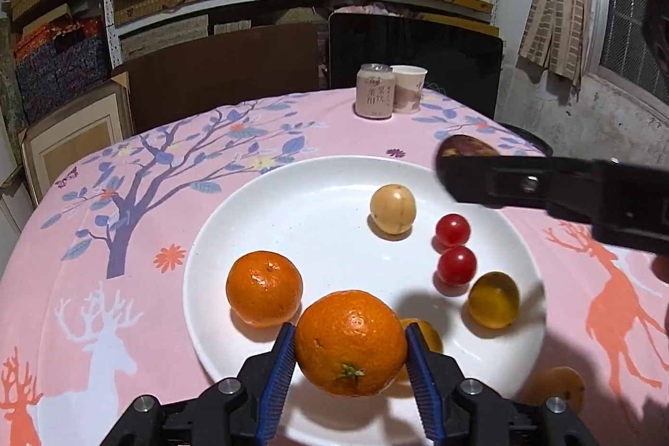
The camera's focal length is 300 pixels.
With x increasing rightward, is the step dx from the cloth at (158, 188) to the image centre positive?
yes
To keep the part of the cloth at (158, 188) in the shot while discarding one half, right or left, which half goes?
right
